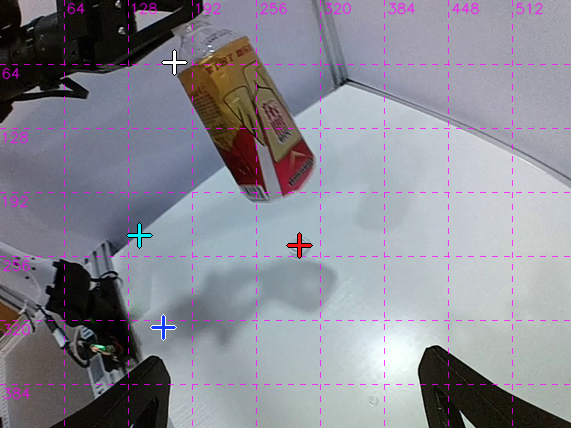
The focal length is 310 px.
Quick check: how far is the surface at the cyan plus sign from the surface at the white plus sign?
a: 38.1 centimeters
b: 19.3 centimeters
a: 38.1 centimeters
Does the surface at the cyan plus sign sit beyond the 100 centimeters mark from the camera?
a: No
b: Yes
a: No
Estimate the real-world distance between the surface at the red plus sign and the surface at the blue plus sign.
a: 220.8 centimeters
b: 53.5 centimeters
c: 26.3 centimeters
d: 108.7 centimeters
c: 26.3 centimeters
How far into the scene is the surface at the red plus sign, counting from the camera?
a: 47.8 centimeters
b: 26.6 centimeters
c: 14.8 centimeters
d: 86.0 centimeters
a: 47.8 centimeters
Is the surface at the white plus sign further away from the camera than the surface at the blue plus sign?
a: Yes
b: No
a: Yes
